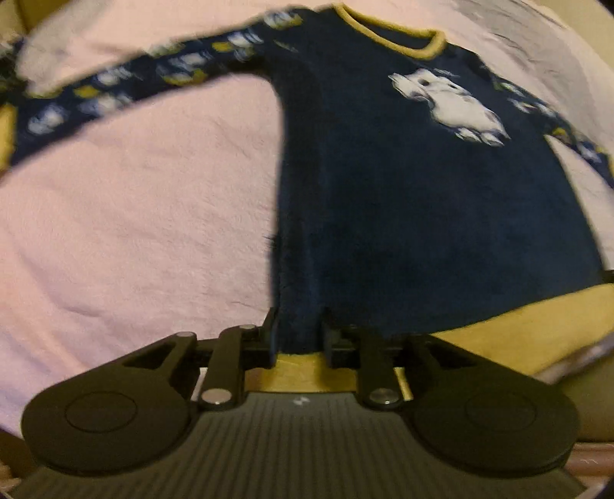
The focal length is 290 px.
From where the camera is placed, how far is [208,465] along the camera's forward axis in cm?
3.9

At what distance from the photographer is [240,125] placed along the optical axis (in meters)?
0.247

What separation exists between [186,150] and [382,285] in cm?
19.9

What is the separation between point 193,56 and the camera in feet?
0.913

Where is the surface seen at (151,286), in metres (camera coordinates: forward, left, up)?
(0.173, 0.104, -0.024)

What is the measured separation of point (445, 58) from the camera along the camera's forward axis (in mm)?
363

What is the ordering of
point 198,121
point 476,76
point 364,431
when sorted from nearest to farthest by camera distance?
point 364,431 → point 198,121 → point 476,76

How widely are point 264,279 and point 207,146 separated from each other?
0.137m

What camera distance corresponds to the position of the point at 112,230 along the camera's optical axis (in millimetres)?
187

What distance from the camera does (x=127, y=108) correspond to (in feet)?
0.809

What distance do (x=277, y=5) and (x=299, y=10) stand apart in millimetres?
99

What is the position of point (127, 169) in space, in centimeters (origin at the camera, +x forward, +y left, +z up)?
(21.6, 16.0, 7.3)

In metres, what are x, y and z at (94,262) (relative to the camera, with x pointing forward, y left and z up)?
(0.173, 0.158, -0.009)

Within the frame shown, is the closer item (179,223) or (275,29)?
(179,223)

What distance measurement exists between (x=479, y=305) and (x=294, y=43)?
1.151 feet

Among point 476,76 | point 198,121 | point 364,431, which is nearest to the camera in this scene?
point 364,431

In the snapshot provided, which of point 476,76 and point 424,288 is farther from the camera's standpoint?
point 476,76

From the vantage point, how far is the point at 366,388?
0.209 feet

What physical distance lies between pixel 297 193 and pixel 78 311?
0.607 ft

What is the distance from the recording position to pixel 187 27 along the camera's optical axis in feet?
1.093

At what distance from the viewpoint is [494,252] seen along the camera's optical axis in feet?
0.678

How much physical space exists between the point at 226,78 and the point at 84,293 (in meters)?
0.260

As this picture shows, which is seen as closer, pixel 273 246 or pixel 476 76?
pixel 273 246
